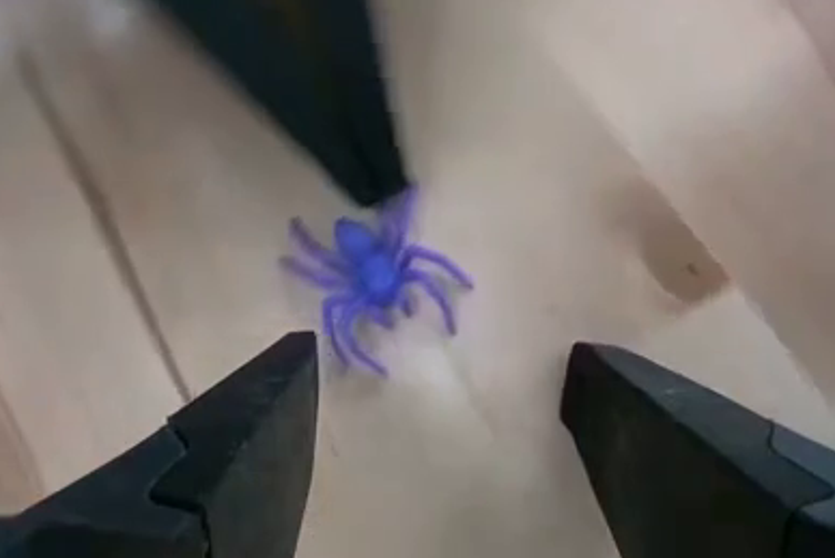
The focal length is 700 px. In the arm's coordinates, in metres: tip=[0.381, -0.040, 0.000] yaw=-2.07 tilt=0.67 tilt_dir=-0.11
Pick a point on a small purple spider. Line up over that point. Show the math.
Small purple spider: at (369, 274)
Going straight down, the gripper lands at: (465, 373)
Gap right in the picture ≈ -0.015 m
Gap up in the picture ≈ 0.017 m
Picture right, in the arm's axes = (cos(yaw), sin(yaw)) = (cos(-2.07), sin(-2.07)) = (-0.479, -0.878)
Picture up, in the arm's axes = (-sin(yaw), cos(yaw)) = (0.878, -0.479)
Move = gap right · picture right + gap up · picture up = -0.015 · (-0.479, -0.878) + 0.017 · (0.878, -0.479) = (0.022, 0.005) m
Goal = tip + move = (0.381, -0.040) + (0.022, 0.005) = (0.403, -0.035) m
Length of the move = √(0.022² + 0.005²) = 0.023 m
Lined up to begin with (within 0.02 m)? 0.023 ≥ 0.02, so no
